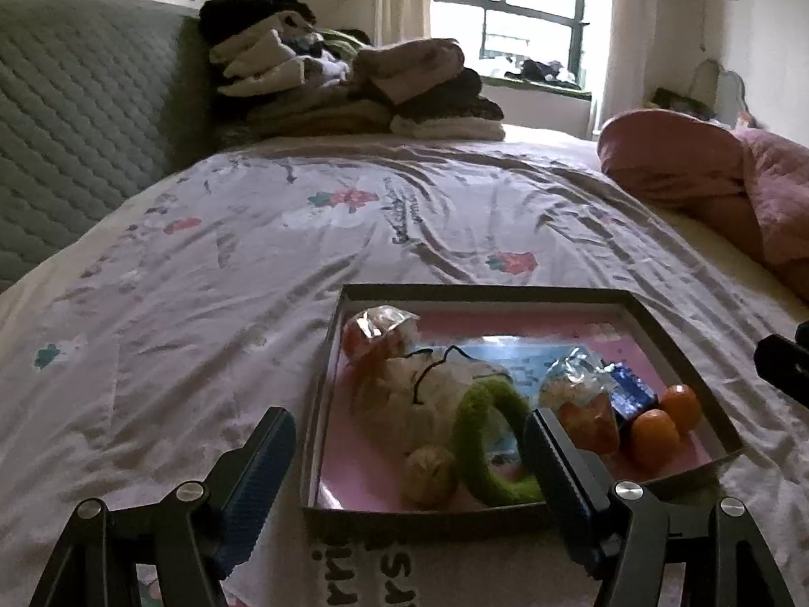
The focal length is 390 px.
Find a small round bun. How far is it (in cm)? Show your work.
Position in the image: (429, 467)
Edges: (403, 477), (456, 477)
Size in the image = 456 - 403 = 53 px
Real size ~ 2.8 cm
Depth = focal length * real size / size in the image = 390 * 2.8 / 53 = 20.6 cm
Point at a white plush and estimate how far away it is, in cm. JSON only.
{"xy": [406, 387], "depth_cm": 23.8}
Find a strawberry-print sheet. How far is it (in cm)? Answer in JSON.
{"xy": [202, 290], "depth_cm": 37.4}
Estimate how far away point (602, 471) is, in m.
0.080
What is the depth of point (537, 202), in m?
0.625
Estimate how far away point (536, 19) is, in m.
2.599
